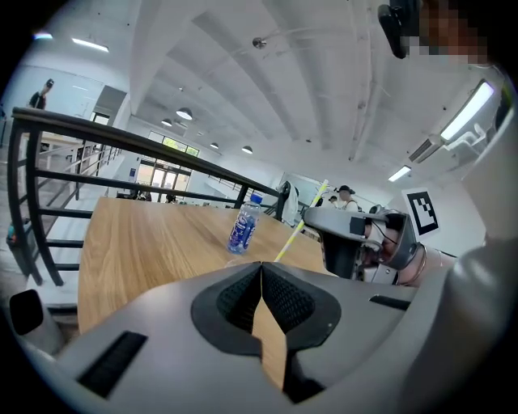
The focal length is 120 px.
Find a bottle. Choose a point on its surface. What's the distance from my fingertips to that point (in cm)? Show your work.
Where the fingertips would meet: pixel (267, 261), depth ≈ 11.0 cm
Bottle: pixel (247, 219), depth ≈ 38.1 cm
Forward = object depth − fingertip depth = 38.1 − 11.0 = 27.1 cm
Right of the fingertips ≈ -4.6 cm
Down from the fingertips ≈ -0.8 cm
Total distance = √(forward² + right² + down²) = √(27.1² + (-4.6)² + (-0.8)²) = 27.5 cm
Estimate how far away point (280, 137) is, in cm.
562.6
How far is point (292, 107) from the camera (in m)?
3.298
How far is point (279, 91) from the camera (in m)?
2.784
